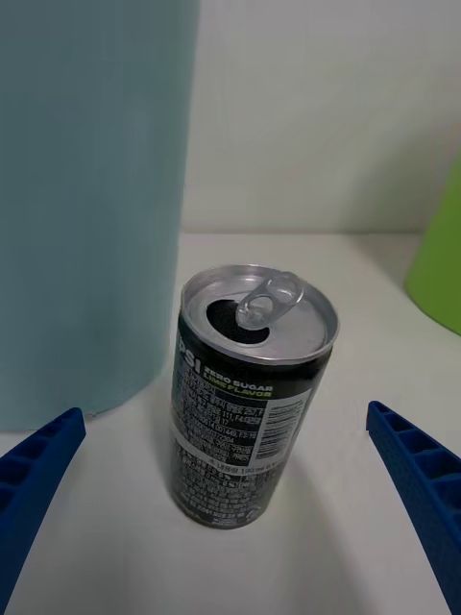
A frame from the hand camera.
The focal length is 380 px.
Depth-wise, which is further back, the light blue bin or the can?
The light blue bin
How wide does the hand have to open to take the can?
48 millimetres
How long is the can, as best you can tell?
111 millimetres
